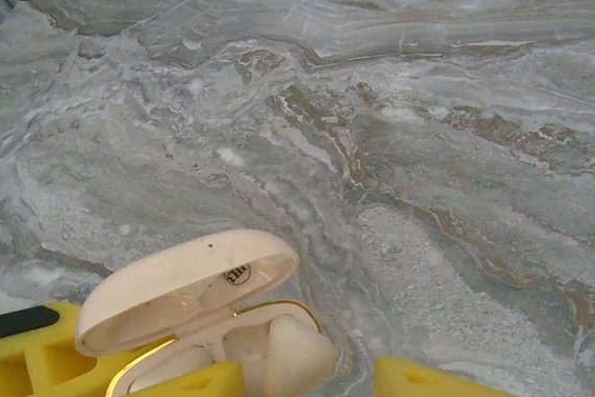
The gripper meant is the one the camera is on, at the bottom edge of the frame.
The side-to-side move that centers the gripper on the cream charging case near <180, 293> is 2.8 cm left.
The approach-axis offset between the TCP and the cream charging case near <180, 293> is 0.7 cm.
